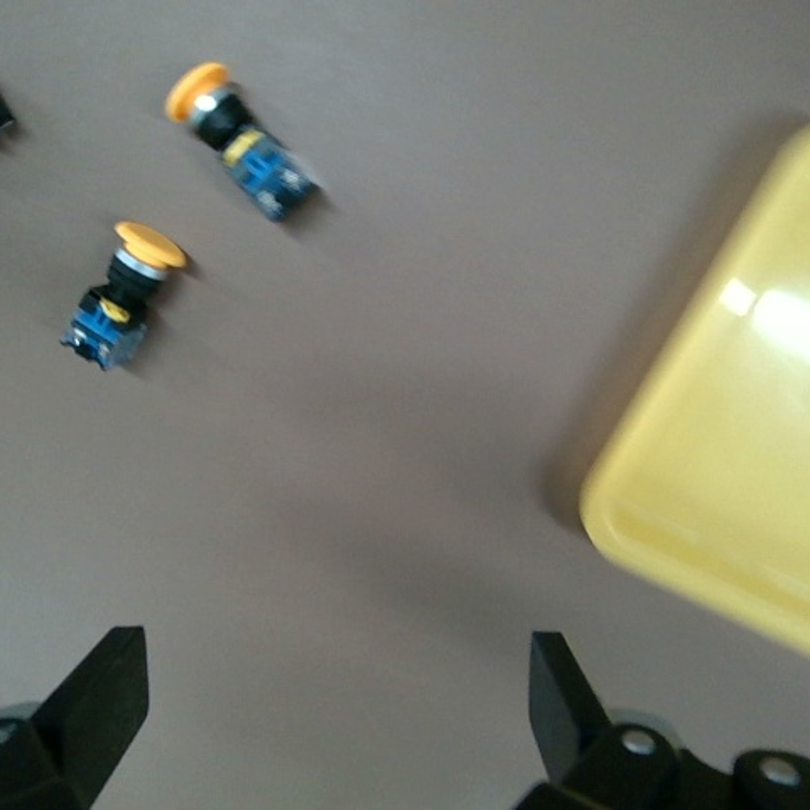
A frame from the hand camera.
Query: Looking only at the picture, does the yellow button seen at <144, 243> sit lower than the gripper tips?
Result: No.
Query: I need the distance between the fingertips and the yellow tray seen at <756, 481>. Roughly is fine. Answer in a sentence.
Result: Distance from the claw tips to the yellow tray is estimated at 13 inches.
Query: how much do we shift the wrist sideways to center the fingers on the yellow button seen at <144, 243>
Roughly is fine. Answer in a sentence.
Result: The left-right offset of the yellow button seen at <144, 243> with respect to the end effector is 5 inches to the left.
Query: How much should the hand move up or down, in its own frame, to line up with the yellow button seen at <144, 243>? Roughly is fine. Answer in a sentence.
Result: In the wrist camera image, the vertical offset of the yellow button seen at <144, 243> from the gripper's pointing line is 5 inches up.
